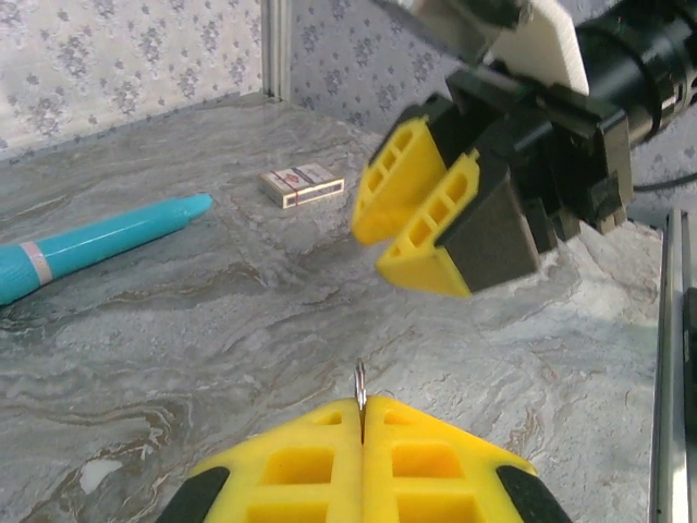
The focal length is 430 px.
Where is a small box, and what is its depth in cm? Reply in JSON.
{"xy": [302, 182], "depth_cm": 51.0}
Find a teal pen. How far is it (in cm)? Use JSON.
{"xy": [98, 241], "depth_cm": 37.3}
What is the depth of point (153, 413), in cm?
28.2
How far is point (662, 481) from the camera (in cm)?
28.3
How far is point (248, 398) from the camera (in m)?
0.30
